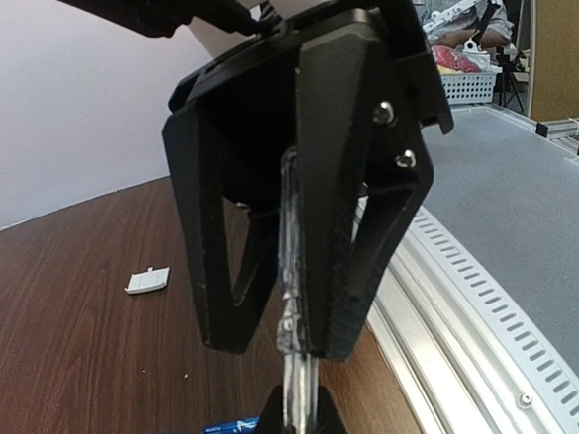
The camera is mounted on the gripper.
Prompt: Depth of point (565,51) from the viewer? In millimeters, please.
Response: approx. 1706 mm

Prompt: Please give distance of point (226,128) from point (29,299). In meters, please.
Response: approx. 0.431 m

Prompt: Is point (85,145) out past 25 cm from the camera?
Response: yes

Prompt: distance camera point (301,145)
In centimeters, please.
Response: approx. 7.5 cm

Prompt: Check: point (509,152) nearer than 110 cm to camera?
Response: yes

